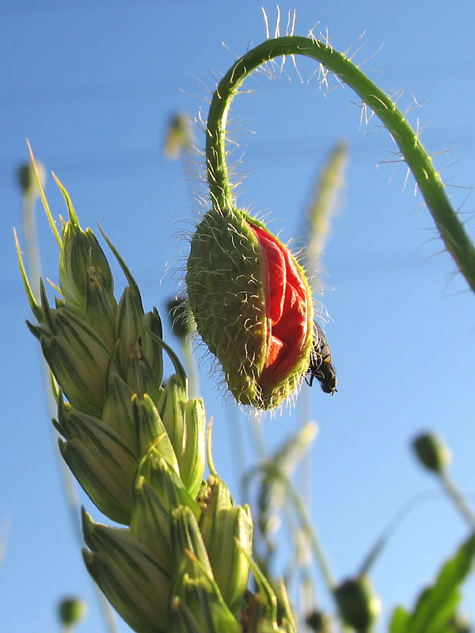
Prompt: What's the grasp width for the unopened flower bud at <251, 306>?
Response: 1.2 cm.

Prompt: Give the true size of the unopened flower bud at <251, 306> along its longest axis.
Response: 2.0 cm.

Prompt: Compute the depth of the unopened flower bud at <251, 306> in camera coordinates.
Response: 11.3 cm.

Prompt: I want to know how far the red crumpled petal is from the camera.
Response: 11.6 cm.

